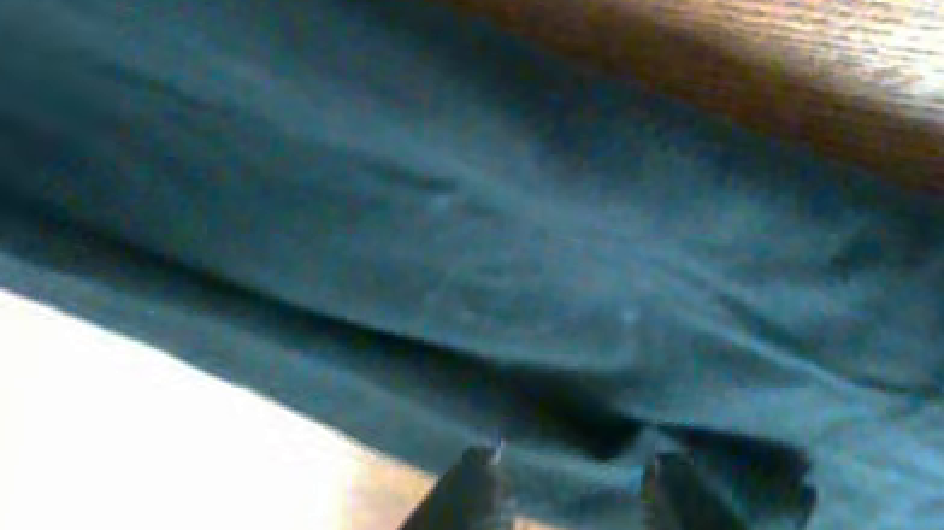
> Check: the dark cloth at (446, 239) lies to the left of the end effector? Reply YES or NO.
YES
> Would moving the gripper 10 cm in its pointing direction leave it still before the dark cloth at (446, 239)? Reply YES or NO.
NO
